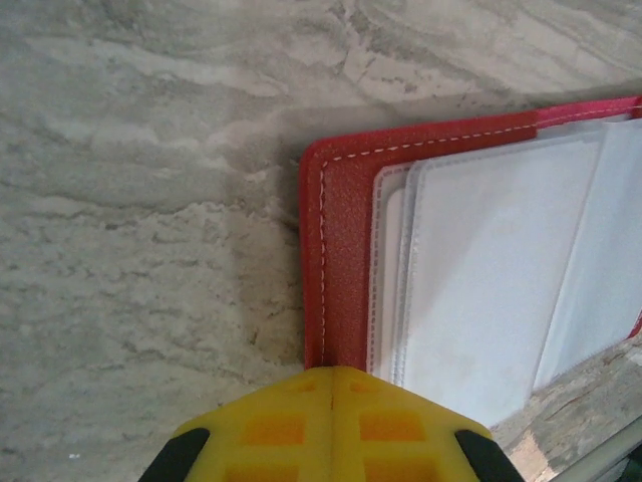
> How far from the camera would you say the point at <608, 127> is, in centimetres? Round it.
~10 centimetres
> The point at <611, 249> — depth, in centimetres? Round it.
~13 centimetres
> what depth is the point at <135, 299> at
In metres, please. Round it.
~0.07 metres
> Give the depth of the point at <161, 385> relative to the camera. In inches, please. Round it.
~3 inches
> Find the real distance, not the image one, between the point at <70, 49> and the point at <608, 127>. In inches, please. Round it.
~5 inches
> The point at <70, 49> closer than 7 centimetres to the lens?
yes
